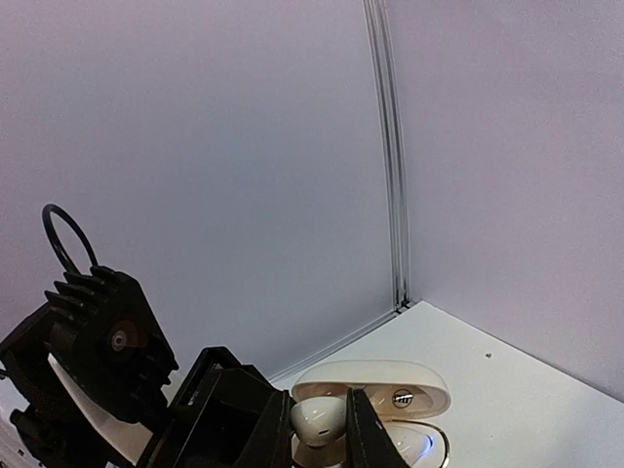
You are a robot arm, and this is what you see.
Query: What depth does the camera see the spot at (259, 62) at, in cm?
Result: 50.7
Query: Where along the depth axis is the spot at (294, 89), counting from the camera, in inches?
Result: 21.8
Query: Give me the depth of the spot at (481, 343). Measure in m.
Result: 0.599
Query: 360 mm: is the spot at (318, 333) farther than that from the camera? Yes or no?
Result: yes
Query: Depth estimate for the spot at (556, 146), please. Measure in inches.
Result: 15.6
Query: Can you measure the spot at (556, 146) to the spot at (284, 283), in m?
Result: 0.536
